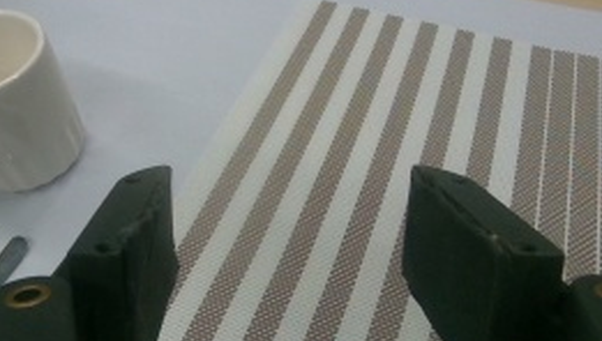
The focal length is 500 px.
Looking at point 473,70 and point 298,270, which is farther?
point 473,70

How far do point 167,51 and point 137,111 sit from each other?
0.180 feet

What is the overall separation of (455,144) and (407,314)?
10.1 centimetres

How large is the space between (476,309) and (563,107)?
24.9 centimetres

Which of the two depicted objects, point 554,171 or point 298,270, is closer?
point 298,270

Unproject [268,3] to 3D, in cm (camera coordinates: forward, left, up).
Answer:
(34.5, 2.3, 11.5)

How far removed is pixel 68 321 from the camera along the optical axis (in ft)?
0.195

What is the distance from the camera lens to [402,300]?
21.6cm

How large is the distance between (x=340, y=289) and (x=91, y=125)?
0.535 ft

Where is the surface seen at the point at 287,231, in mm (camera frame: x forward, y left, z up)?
(234, 7, -28)

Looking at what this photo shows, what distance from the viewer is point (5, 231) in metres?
0.226

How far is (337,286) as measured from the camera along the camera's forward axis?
0.715 feet

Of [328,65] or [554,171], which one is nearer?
[554,171]

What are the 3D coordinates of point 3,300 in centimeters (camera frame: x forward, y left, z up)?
(6.2, 3.9, -1.7)

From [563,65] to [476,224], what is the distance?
275 millimetres

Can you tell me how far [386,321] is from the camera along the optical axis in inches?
8.28

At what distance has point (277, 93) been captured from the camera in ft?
0.954

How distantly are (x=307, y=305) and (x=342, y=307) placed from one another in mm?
14

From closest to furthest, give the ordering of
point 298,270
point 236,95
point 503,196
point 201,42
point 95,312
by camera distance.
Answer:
point 95,312
point 298,270
point 503,196
point 236,95
point 201,42

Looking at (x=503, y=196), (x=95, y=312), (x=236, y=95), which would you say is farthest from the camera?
(x=236, y=95)

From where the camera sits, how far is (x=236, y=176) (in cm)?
25.3

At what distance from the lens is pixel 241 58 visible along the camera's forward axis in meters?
0.309

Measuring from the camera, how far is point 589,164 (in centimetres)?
26.6
